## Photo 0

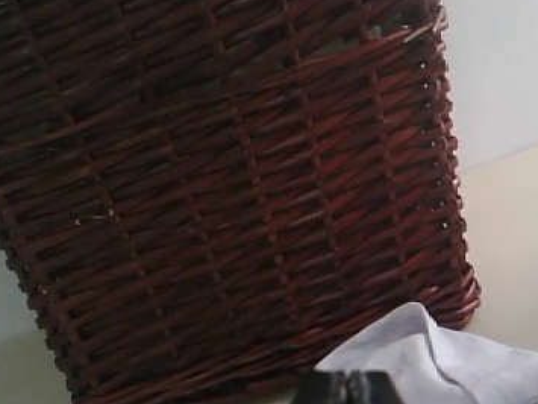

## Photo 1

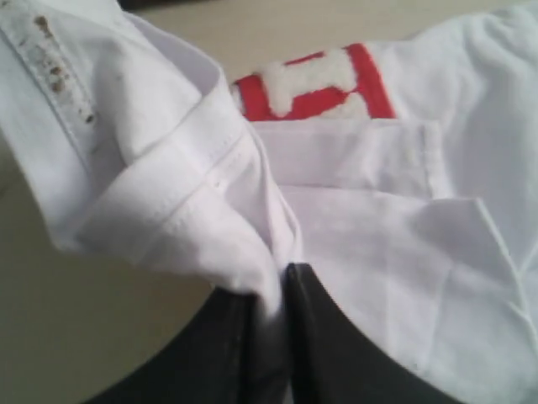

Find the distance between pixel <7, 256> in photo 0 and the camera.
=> Close to 0.438 meters.
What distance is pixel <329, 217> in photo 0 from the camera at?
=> Its depth is about 0.444 meters.
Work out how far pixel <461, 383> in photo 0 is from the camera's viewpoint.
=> About 0.441 meters from the camera.
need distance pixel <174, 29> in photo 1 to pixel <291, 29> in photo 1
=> Estimated: 0.074 meters.
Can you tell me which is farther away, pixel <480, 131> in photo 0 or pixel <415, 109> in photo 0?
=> The farther one is pixel <480, 131> in photo 0.
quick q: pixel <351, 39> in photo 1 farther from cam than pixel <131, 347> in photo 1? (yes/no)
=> yes
